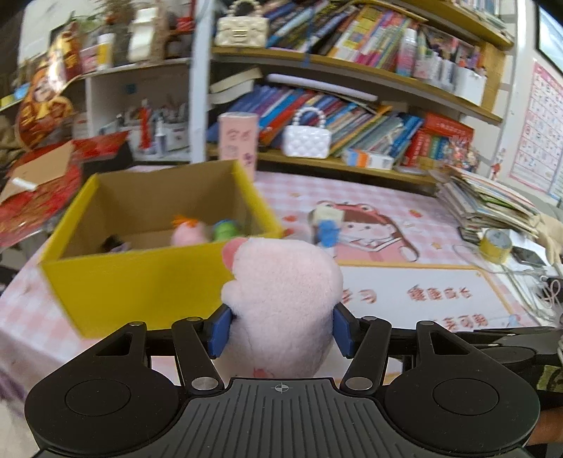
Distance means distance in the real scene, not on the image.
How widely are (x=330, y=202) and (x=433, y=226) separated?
0.849ft

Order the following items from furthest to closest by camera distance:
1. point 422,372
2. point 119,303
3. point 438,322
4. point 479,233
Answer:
point 479,233
point 438,322
point 119,303
point 422,372

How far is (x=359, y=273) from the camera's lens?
38.6 cm

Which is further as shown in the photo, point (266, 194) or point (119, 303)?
point (266, 194)

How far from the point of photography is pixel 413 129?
0.69 metres

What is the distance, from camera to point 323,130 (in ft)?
2.16

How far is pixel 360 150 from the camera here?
712mm

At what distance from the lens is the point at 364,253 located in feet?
1.42

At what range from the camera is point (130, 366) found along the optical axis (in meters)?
0.06

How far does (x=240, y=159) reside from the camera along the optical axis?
0.56 meters

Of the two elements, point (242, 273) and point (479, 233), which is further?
point (479, 233)

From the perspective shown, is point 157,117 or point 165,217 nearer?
point 165,217

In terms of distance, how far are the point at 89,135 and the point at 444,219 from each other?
112.6 centimetres

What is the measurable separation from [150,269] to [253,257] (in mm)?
124

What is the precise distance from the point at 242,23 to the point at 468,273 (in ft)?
2.45

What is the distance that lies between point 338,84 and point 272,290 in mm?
742

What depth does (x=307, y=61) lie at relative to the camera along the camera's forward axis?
51.3 cm

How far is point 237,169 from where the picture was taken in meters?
0.38

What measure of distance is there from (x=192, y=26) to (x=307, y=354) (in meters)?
0.84

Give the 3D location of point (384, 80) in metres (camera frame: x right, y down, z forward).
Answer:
(0.300, -0.482, 0.632)

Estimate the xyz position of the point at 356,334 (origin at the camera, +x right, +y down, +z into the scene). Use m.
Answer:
(0.030, 0.038, 0.100)

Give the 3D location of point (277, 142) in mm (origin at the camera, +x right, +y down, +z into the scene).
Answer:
(-18, -286, 713)

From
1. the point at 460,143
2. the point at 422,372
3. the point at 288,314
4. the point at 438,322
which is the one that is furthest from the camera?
the point at 460,143
